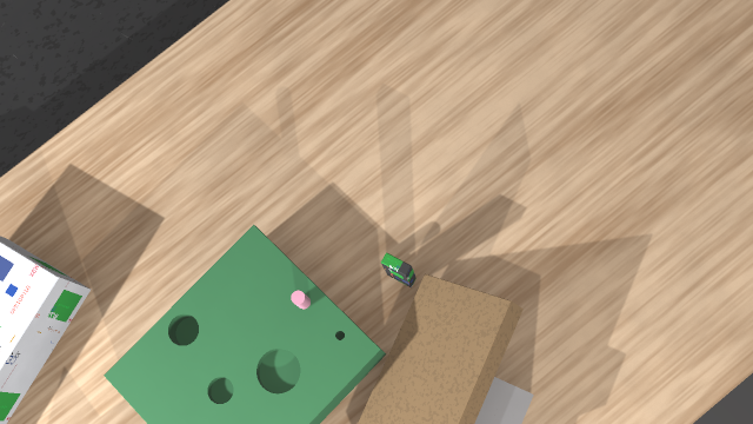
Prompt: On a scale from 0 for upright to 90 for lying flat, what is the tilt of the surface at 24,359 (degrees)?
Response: 0°

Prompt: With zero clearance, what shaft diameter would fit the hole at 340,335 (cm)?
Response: 0.9 cm

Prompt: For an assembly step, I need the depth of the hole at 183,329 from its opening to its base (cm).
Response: 2.3 cm

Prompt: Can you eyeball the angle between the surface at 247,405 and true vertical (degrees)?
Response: 90°

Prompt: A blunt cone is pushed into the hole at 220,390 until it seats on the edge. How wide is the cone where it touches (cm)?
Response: 2.4 cm

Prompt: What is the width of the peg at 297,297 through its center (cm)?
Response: 1.2 cm

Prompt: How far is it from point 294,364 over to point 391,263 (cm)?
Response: 12.8 cm

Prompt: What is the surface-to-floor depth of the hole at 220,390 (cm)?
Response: 1.1 cm

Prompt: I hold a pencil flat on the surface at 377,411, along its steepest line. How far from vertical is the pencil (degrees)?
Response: 54°

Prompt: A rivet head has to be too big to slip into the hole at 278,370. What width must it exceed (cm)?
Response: 4.0 cm

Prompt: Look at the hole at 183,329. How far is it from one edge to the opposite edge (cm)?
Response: 2.9 cm

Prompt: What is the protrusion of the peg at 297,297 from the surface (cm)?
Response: 2.9 cm

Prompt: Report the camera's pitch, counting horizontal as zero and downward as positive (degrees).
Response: 75°

